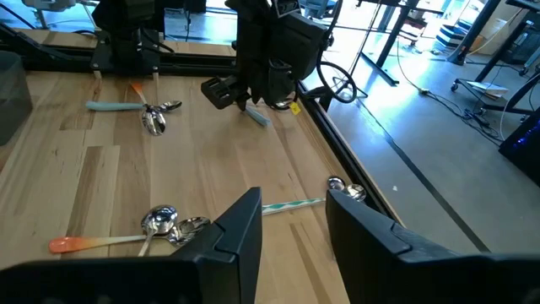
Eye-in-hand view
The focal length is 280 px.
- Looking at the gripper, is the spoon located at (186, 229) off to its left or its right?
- Left.
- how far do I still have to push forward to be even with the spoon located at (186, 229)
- 18.4 cm.
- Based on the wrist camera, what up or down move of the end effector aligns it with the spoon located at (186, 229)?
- Down 15.0 cm.
